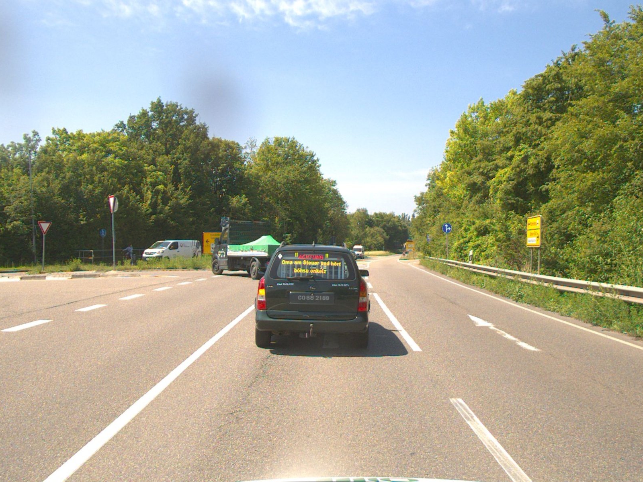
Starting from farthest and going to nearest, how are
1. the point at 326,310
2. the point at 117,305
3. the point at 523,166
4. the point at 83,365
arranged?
1. the point at 523,166
2. the point at 117,305
3. the point at 326,310
4. the point at 83,365

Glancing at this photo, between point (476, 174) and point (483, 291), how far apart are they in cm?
2713

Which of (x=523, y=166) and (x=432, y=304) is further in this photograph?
(x=523, y=166)

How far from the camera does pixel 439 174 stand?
60.9 meters

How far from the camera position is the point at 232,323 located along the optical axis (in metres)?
11.8

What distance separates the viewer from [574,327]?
1216 cm

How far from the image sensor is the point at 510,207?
33.4 meters

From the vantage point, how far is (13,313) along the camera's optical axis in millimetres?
13078

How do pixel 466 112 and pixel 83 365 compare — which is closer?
pixel 83 365

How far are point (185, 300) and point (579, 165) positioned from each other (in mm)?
13883

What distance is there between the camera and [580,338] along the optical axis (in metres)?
10.7

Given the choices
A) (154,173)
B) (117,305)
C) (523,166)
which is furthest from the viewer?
(154,173)

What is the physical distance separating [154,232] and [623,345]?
51054 millimetres

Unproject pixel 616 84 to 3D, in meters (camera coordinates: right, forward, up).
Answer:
(8.71, 18.95, 4.38)

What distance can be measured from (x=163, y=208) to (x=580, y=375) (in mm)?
52475

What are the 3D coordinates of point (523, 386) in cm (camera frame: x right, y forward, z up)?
(220, 704, -151)

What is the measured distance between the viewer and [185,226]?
61299mm

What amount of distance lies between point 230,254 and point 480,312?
52.2 ft

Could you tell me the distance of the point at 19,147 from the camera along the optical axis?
176 ft

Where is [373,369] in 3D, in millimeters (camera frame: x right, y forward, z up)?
(629, 7830, -1479)

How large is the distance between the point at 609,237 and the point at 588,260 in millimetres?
963

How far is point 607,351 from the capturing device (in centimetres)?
949

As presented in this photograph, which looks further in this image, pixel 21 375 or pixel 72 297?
pixel 72 297
